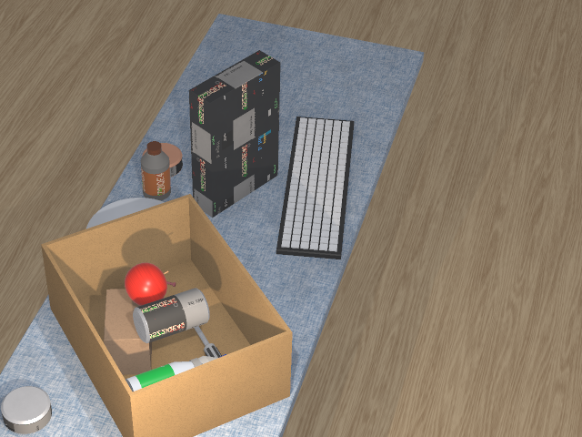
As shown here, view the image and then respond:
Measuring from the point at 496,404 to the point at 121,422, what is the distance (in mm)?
1234

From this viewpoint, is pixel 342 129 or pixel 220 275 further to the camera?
pixel 342 129

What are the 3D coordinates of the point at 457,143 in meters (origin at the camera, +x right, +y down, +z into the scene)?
(0.505, -0.227, 3.879)

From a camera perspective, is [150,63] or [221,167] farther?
[150,63]

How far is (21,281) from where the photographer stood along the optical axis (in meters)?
3.407

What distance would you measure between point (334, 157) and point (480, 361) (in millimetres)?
785

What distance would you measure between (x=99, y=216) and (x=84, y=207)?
1031 mm

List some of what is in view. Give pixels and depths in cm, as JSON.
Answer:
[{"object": "box", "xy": [125, 335], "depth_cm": 226.5}, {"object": "can", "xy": [26, 410], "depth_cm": 221.8}]

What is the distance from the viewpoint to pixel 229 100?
97.68 inches

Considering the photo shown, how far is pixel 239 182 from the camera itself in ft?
8.689

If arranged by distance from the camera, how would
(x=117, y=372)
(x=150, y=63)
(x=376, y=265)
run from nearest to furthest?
(x=117, y=372) → (x=376, y=265) → (x=150, y=63)

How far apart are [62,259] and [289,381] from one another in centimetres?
48.0

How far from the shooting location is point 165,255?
249.9 centimetres

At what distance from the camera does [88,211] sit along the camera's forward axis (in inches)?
142.31

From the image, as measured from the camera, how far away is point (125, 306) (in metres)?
2.317

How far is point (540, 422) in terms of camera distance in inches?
122.09

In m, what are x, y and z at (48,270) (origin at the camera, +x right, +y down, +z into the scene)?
(-0.443, 0.095, 2.342)

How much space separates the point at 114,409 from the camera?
221.6 cm
